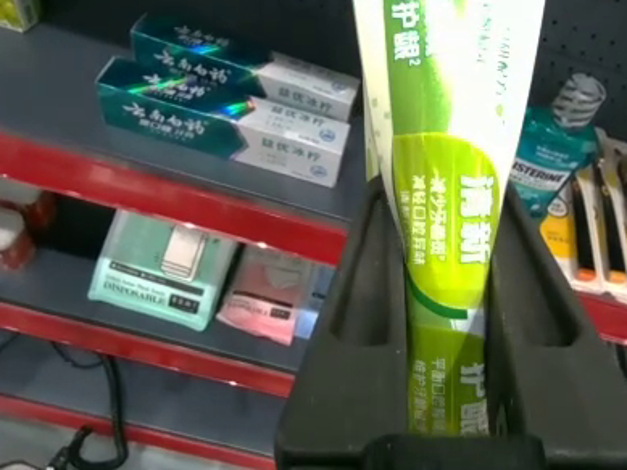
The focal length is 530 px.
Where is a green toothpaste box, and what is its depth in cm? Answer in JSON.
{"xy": [161, 264], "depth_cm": 79.4}
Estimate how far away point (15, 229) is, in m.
0.756
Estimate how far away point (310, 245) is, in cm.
48.2
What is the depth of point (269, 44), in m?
0.620
